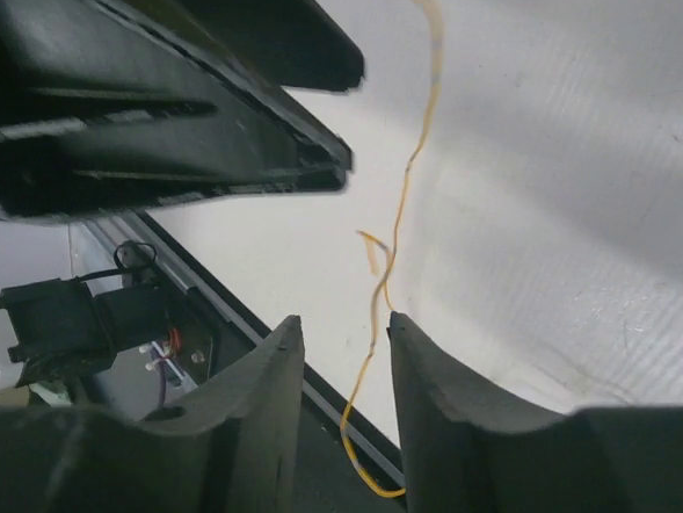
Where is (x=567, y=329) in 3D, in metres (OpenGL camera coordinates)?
(0.102, -0.033, -0.200)

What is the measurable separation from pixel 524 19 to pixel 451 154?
64 millimetres

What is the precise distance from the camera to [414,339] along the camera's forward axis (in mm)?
117

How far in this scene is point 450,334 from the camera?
0.245 meters

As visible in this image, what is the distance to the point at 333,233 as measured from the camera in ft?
0.966

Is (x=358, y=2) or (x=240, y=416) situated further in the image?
(x=358, y=2)

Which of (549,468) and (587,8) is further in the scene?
(587,8)

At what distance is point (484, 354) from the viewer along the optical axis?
232 millimetres

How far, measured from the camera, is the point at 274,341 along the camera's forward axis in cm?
11.8

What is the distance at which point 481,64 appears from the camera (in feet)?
0.676

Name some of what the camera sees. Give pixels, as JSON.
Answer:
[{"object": "yellow cable", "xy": [382, 286]}]

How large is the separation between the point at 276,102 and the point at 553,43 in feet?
0.466

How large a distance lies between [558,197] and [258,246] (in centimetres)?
22.9

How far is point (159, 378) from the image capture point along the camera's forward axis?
0.557 metres

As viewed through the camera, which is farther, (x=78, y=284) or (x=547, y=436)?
(x=78, y=284)

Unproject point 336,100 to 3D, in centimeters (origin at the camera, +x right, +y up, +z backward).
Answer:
(-0.3, 9.3, -27.1)

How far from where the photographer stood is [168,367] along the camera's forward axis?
1.727 ft

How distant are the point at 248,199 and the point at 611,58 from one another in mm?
255
